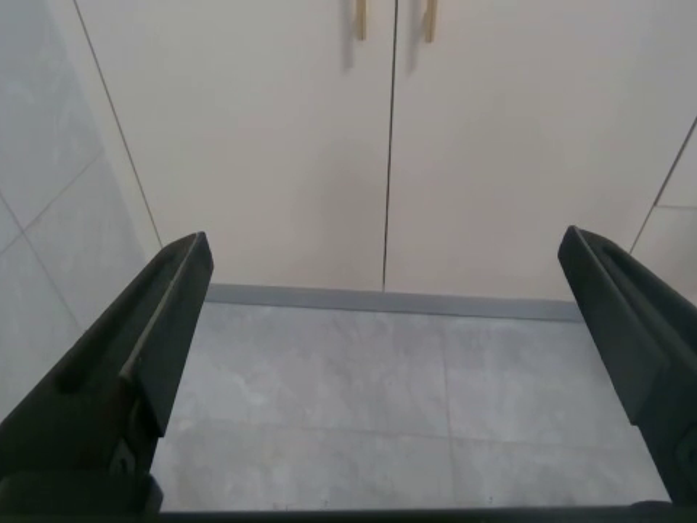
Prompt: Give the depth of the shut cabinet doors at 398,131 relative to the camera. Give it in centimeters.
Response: Roughly 69.3 cm.

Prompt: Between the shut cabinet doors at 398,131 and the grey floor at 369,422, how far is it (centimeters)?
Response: Roughly 50.6 cm.

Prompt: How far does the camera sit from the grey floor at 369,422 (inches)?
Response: Roughly 33.5 in.

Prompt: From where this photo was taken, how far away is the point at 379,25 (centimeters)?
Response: Roughly 59.6 cm.

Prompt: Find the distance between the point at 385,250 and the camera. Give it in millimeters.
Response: Roughly 857 mm.

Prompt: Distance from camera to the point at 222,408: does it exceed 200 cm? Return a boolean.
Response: False

